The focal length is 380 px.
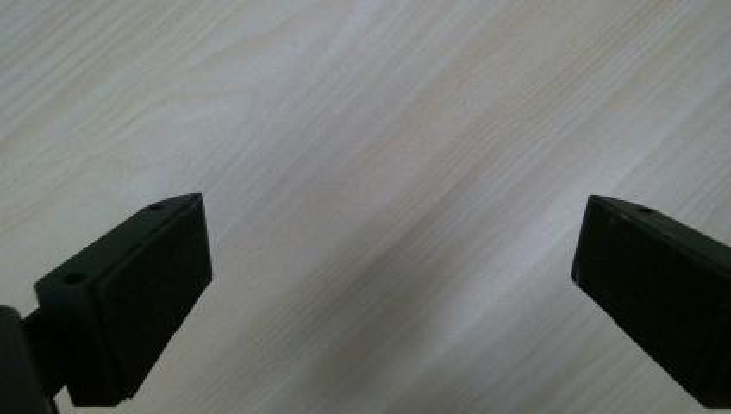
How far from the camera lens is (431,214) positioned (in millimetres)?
151

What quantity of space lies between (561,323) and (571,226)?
0.039 m

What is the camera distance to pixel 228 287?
5.81 inches

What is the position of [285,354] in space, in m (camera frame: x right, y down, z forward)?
(-0.031, 0.057, 0.146)

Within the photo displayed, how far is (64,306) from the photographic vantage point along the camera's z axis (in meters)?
0.055

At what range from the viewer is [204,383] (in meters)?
0.145

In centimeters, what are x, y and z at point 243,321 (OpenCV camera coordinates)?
(-4.8, 4.5, 14.7)

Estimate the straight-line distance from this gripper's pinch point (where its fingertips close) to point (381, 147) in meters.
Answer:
0.049

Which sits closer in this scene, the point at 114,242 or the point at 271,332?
the point at 114,242

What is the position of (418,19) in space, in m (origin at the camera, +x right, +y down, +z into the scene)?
(0.022, -0.079, 0.157)

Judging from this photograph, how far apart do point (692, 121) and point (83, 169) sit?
251 mm

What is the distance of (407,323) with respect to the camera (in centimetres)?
14.7

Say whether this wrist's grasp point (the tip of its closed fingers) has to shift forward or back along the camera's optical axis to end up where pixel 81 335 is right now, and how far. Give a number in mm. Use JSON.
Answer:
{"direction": "back", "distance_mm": 55}

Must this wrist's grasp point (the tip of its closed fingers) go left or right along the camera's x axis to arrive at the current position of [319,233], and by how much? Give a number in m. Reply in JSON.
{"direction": "left", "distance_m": 0.028}

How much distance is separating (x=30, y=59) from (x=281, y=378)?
0.548ft

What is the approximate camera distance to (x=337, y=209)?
15.1 cm

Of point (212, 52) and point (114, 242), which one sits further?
point (212, 52)

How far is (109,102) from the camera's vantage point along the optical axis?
15.3 centimetres

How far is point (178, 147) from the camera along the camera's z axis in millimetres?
152

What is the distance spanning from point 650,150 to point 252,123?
164mm

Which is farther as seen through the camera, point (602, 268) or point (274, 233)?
point (274, 233)

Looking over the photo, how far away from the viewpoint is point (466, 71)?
155mm

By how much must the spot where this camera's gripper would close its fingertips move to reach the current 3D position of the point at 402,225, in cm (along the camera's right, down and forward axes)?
(0.5, 0.5, 3.9)

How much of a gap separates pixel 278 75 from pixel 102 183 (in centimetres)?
8.4

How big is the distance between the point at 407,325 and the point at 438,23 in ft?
0.410
